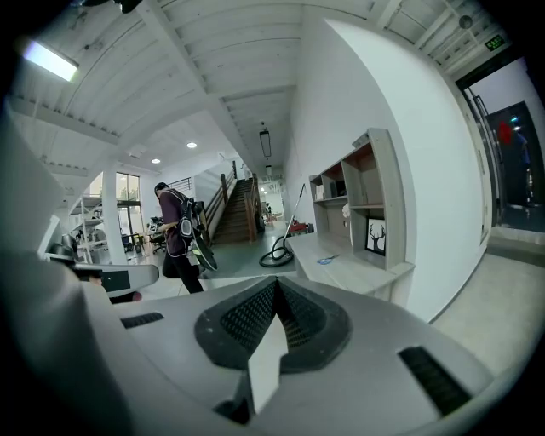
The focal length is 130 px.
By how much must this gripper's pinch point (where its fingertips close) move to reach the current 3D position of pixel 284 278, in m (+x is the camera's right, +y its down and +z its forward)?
(0.013, 0.000, -0.007)

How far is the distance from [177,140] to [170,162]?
124.7 cm

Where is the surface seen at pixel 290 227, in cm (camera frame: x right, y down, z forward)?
(22.9, 22.2, 211.9)

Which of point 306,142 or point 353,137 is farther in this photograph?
point 306,142

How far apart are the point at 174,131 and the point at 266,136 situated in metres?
2.062

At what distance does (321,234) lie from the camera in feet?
3.996

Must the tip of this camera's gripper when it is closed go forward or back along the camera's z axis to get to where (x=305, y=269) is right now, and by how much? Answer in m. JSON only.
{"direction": "forward", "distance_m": 0.512}

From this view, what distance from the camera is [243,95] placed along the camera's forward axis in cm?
154.8

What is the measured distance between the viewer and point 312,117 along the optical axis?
1.204 meters

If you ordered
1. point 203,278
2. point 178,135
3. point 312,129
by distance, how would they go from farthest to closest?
point 178,135 → point 203,278 → point 312,129

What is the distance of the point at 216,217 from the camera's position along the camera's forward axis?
148.90 inches

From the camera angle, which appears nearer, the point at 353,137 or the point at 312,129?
the point at 353,137

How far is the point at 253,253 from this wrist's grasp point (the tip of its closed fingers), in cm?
235.8

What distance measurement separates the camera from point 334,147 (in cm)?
94.2

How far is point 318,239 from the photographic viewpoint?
1.086 m

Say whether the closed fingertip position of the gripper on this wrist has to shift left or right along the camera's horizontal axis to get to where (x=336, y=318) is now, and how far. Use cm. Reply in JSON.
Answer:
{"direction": "right", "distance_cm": 3.8}

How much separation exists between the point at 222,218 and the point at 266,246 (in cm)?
203.1

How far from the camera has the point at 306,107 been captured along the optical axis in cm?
128.2

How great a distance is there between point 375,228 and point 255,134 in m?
3.087

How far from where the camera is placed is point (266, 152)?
3127 mm

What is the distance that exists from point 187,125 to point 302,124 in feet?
7.774

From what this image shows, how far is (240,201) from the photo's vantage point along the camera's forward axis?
3.995 m

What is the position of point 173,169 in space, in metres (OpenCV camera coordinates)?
(-3.257, -1.427, 3.293)

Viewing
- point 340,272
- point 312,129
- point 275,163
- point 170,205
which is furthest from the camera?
point 275,163

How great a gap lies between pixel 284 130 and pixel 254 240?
2.837 metres

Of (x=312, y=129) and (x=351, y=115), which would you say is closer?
(x=351, y=115)

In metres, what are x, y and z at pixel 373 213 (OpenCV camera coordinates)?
(0.552, -0.006, 0.640)
